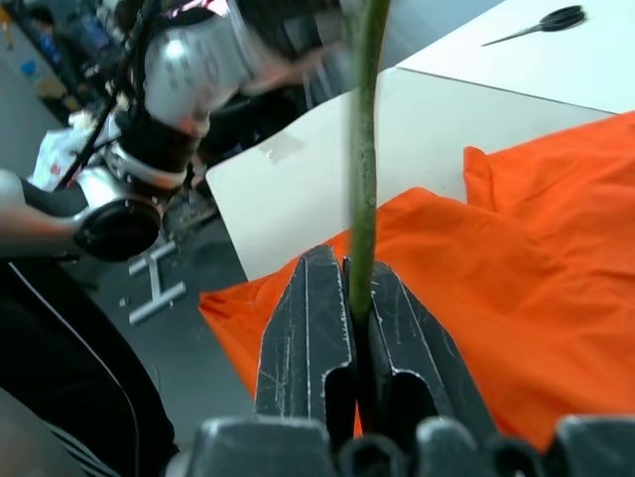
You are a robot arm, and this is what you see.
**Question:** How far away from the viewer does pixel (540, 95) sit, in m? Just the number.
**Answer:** 0.427

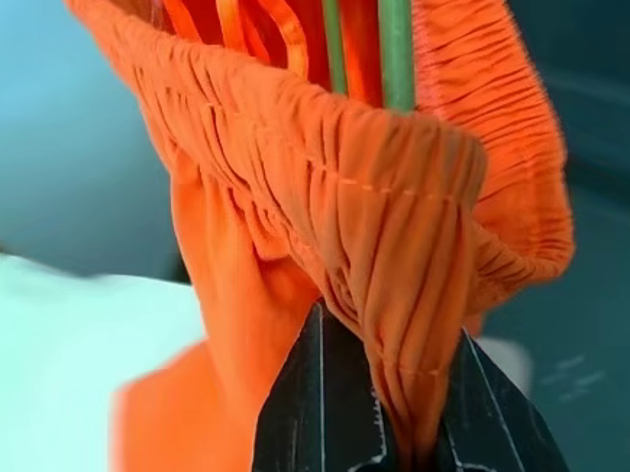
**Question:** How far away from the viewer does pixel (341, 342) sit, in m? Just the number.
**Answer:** 0.070

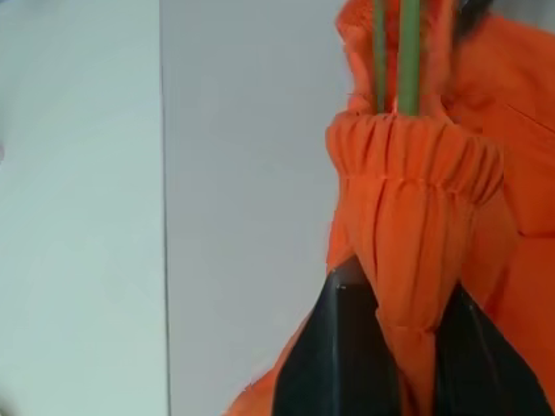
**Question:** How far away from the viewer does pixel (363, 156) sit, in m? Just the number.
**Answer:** 0.069

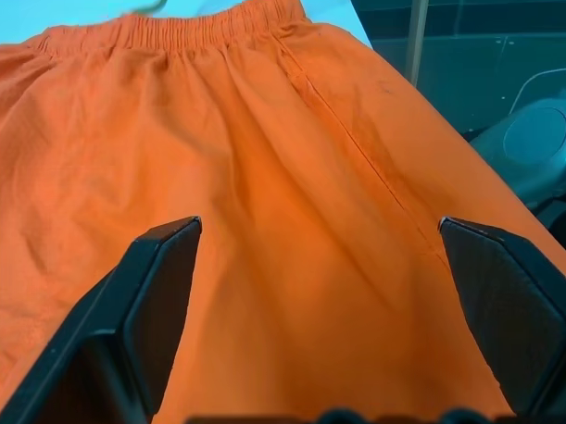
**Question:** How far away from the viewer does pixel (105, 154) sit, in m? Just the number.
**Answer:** 0.213

